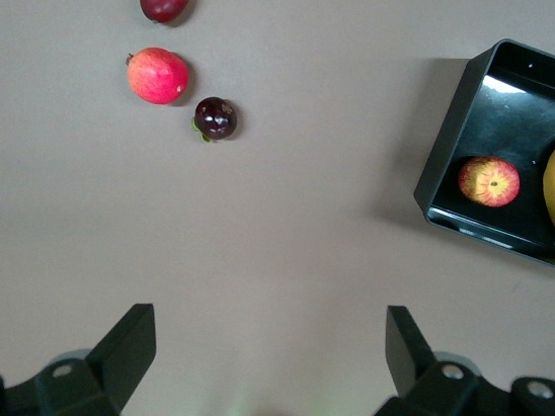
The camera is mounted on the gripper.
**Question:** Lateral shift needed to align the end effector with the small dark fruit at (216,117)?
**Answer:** 9.9 cm left.

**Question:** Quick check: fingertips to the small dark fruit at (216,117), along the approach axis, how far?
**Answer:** 39.1 cm.

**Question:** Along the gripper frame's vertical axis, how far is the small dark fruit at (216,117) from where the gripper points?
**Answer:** 11.1 cm up.

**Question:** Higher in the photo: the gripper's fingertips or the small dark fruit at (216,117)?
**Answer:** The small dark fruit at (216,117).

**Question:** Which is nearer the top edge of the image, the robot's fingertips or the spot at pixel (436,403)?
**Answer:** The robot's fingertips.

